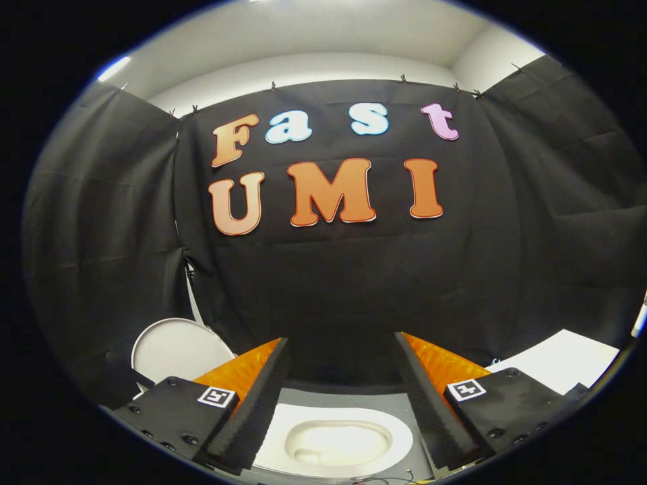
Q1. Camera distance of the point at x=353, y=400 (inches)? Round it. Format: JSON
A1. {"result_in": 48}

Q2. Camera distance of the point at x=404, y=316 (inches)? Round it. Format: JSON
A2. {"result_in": 41}

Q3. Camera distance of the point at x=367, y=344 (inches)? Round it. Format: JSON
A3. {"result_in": 43}

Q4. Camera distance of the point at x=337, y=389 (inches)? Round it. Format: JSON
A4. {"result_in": 48}

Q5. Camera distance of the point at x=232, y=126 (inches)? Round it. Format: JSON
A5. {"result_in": 45}

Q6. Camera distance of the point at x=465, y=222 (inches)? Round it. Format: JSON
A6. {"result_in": 38}

